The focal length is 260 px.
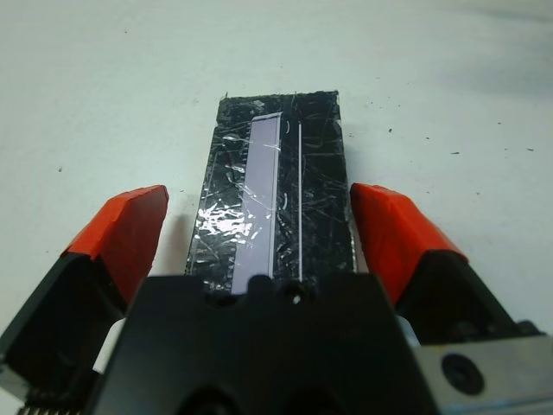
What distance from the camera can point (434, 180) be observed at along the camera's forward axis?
14.2cm

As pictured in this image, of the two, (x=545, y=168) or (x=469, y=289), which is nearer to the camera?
(x=469, y=289)

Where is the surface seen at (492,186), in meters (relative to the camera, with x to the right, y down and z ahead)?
(0.126, -0.017, 0.138)

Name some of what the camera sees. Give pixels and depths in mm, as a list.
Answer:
- lid (272,199): 109 mm

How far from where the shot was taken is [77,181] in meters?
0.162

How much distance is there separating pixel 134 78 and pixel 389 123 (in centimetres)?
18.6

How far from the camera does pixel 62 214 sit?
15.3cm

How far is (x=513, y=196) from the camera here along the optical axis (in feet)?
0.442

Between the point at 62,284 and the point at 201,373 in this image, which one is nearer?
the point at 201,373

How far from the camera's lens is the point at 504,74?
17.0 cm

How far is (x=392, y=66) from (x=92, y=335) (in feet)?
0.742

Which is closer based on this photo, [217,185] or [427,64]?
[217,185]

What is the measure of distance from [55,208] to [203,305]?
0.152m

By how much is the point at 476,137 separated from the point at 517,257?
0.239 ft

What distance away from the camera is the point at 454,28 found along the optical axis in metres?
0.194

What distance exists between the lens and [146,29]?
0.725 feet

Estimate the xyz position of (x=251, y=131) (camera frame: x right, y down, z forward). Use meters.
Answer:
(-0.004, -0.042, 0.128)

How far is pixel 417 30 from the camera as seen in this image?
196 mm
